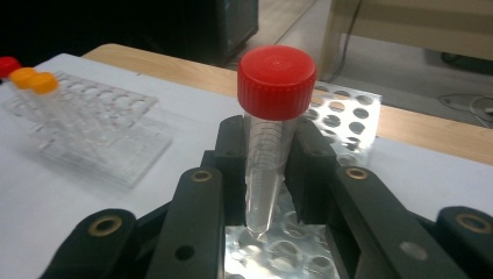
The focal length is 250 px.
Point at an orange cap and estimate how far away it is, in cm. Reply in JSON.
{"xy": [43, 83], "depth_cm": 22.2}
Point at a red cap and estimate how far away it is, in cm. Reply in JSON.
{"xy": [276, 68], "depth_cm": 5.9}
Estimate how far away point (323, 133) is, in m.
0.23
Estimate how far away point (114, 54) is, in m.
0.55
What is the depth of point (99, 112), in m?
0.27
